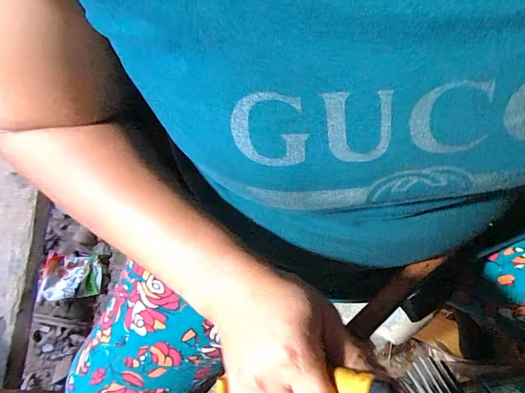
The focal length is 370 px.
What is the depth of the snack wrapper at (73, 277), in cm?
93.1
